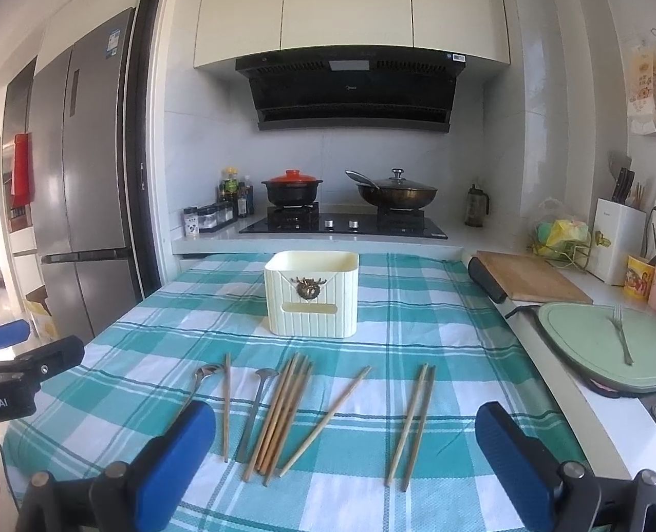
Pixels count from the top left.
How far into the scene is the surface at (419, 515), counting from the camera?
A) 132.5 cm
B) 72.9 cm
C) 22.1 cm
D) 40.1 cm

C)

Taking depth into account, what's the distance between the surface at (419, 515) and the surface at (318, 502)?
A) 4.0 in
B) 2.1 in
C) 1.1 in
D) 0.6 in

A)

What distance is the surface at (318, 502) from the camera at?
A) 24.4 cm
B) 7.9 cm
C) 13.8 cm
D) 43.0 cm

A)

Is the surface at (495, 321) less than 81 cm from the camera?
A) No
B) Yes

B)

